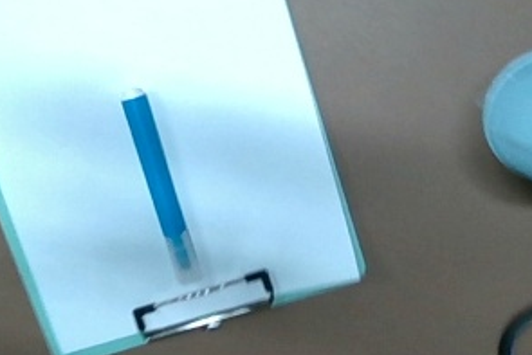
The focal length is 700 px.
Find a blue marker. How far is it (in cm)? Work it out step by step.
Pixel: (136, 105)
Edge pixels: (131, 91), (189, 277)
Span in the image = sqrt((189 - 131)**2 + (277 - 91)**2) = 195 px
Real span ~ 13.0 cm
Depth = focal length * real span / span in the image = 700 * 13.0 / 195 = 46.7 cm
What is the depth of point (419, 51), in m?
0.436
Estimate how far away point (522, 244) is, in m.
0.458
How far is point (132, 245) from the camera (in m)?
0.465
